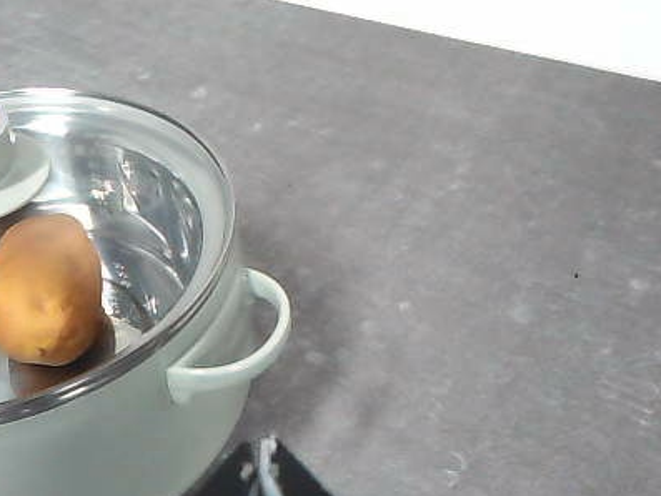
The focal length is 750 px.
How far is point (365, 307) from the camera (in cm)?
50.6
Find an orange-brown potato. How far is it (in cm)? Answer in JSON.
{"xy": [44, 290], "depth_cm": 38.2}
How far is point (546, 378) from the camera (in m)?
0.459
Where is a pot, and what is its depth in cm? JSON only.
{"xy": [50, 470], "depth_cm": 31.5}
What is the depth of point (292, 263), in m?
0.538
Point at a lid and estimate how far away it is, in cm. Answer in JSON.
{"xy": [117, 168], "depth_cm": 43.6}
